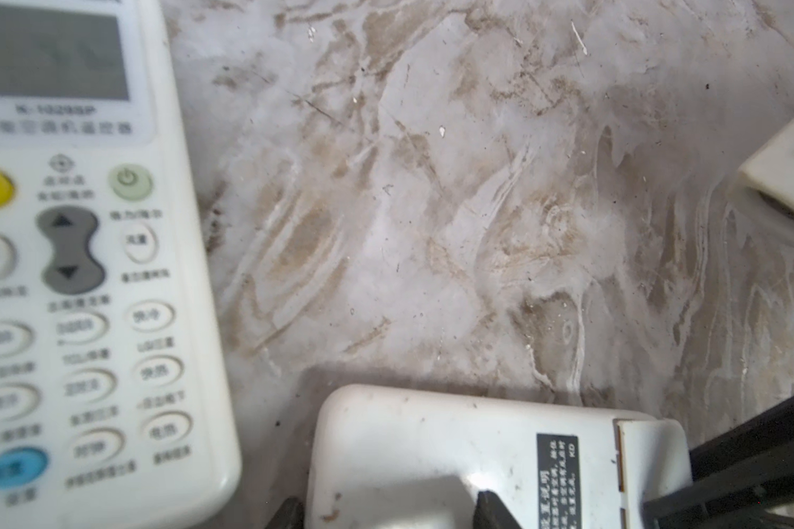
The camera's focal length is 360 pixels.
Q1. Give the lateral move that would center the gripper on the face-up white plastic remote. Roughly is fine.
A1. Left by 6 cm

Q2. Straight-line distance, gripper fingertips to the black label? Roughly is fine.
A2. 5 cm

Q3. So if I just push forward from here, do I pass within 4.5 cm of the green button?
A3. No

Q4. To center the gripper's aim on the face-up white plastic remote, which vertical direction in the camera picture?
A4. Up

